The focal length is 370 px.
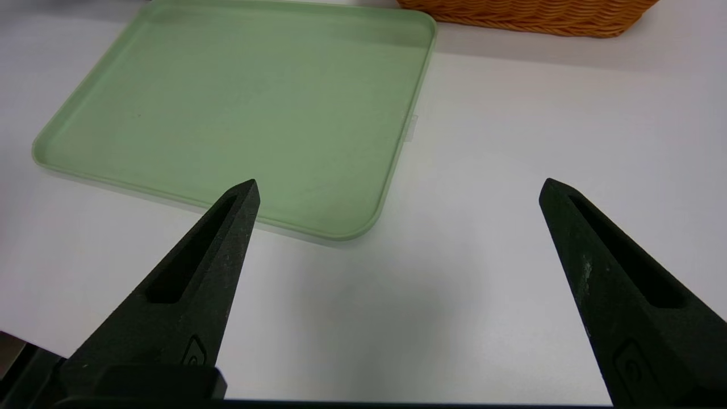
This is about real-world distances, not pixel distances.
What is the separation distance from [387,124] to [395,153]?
0.110ft

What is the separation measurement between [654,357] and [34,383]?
1.727 ft

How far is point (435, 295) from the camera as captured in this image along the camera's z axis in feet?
0.867

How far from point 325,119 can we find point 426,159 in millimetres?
106

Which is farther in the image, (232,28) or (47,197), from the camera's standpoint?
(232,28)

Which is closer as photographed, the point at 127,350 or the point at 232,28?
the point at 127,350

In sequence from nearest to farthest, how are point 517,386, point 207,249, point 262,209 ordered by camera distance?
point 207,249 → point 517,386 → point 262,209

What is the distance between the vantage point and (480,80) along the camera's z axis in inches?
13.71

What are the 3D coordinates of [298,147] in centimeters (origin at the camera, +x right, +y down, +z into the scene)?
(-6.3, -5.5, 34.1)

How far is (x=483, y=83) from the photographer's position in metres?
0.347

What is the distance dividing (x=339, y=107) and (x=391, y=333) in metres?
0.213

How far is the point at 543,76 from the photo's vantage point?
1.117 ft

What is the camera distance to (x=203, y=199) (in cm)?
32.9

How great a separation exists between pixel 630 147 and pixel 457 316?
199mm

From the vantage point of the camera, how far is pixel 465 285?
0.265m

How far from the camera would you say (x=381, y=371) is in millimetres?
247

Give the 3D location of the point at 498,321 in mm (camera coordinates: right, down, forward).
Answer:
(90, 78, 251)

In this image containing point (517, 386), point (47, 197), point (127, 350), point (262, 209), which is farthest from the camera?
point (47, 197)

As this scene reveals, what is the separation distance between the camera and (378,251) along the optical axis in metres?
0.286

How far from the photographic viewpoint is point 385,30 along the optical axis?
0.395 meters

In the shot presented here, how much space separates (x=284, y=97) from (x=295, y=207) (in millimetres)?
128

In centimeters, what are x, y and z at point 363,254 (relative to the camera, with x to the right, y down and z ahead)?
(-0.2, 3.7, 28.6)

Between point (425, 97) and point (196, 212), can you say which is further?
point (425, 97)
